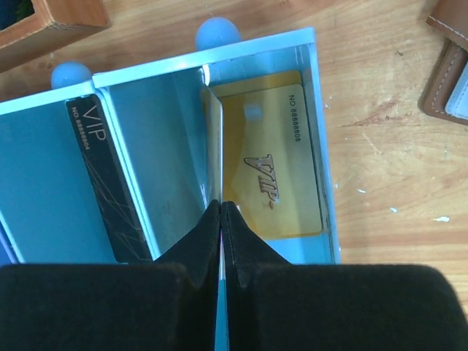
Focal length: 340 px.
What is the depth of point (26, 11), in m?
0.155
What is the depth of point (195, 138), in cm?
19.4
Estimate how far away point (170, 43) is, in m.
0.183
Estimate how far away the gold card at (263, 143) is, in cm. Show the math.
Actual span ≈ 8.8 cm
Edge pixels: (256, 92), (276, 238)
Apparent span = √((276 - 256)² + (238 - 92)²) = 147 px
Depth = focal length · actual span / apparent span = 340 · 8.8 / 147 = 20.4 cm
